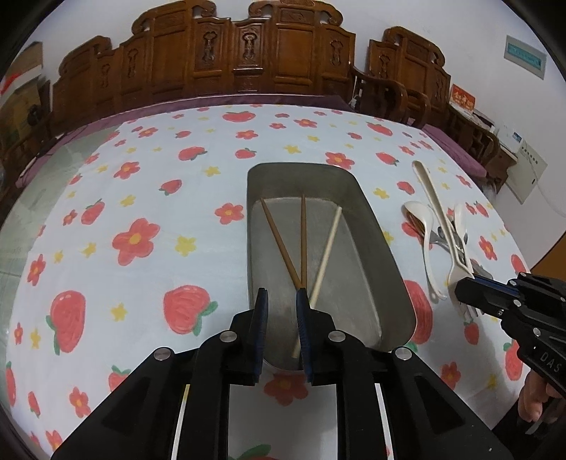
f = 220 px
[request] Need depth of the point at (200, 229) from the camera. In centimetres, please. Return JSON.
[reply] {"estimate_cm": 23.7}
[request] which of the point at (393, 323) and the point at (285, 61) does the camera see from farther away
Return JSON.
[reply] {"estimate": "point at (285, 61)"}
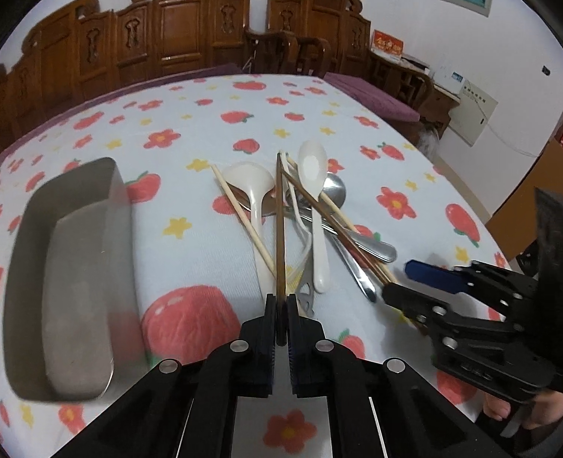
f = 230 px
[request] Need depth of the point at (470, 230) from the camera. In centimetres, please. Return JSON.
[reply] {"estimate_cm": 26.7}
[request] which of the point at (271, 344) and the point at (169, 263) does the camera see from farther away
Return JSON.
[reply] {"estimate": "point at (169, 263)"}
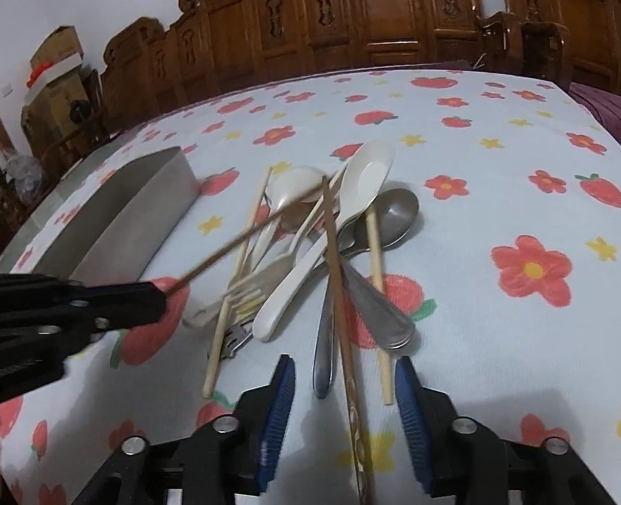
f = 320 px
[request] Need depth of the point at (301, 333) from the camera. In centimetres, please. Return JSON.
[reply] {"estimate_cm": 16.7}
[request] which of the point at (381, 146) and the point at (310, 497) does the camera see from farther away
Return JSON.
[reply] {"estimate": "point at (381, 146)"}
